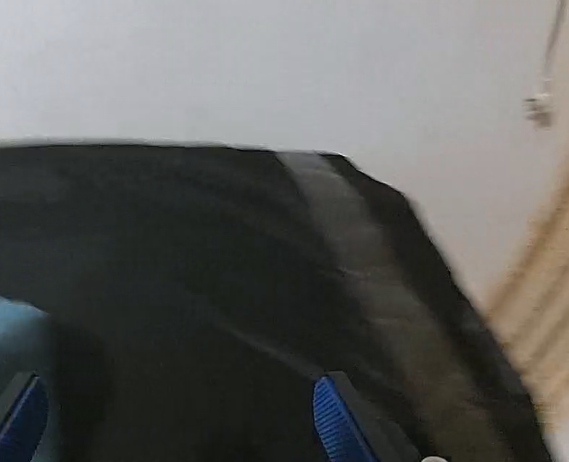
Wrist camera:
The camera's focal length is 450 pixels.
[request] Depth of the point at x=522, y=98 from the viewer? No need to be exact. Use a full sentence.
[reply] From where the picture was taken, the point at x=522, y=98 is about 84 centimetres away.
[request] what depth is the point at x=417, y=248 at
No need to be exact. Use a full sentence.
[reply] The point at x=417, y=248 is at a depth of 33 centimetres.
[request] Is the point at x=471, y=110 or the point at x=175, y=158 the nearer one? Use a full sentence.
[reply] Comparing the point at x=471, y=110 and the point at x=175, y=158, the smaller distance from the camera belongs to the point at x=175, y=158.
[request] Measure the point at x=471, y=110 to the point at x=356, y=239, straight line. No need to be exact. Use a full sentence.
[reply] The point at x=356, y=239 lies at a distance from the point at x=471, y=110 of about 70 centimetres.
